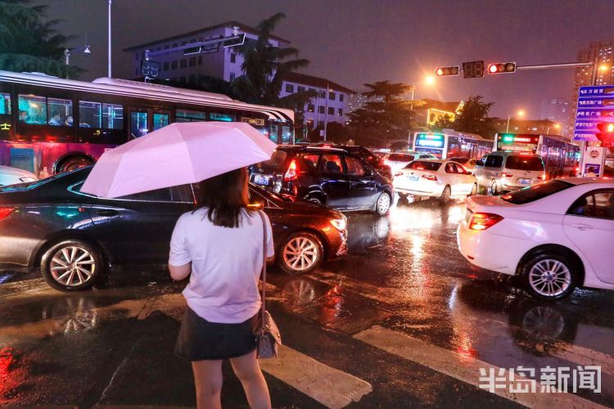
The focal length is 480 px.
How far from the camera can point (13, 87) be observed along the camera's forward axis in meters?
13.2

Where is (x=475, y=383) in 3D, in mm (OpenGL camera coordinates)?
(1430, -1521, -4039)

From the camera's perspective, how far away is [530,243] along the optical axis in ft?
20.6

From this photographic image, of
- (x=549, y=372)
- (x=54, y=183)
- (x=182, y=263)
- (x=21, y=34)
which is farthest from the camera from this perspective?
(x=21, y=34)

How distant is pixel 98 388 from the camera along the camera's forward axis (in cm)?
371

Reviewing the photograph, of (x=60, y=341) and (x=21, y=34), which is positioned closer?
(x=60, y=341)

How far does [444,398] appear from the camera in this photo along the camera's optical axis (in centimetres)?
375

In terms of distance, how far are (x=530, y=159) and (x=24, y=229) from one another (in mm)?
19567

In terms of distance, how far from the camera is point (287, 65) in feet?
118

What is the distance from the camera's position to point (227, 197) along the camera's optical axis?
2.43 meters

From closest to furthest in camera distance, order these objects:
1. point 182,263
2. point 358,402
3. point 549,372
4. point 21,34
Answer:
point 182,263
point 358,402
point 549,372
point 21,34

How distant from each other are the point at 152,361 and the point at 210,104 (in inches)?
566

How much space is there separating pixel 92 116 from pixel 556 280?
13576 millimetres

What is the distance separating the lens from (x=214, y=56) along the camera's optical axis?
71188 mm

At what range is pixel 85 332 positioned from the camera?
4.78 meters

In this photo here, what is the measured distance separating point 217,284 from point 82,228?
4177 millimetres

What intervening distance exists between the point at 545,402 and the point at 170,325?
3.56 meters

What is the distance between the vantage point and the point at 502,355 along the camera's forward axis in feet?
15.3

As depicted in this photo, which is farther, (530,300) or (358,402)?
(530,300)

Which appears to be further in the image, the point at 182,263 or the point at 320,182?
the point at 320,182

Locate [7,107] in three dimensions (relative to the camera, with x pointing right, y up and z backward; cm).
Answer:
(-825, 268, -1310)

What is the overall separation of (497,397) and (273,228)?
12.5 feet

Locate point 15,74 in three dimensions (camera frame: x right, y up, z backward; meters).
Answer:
(-8.11, 3.62, -13.24)
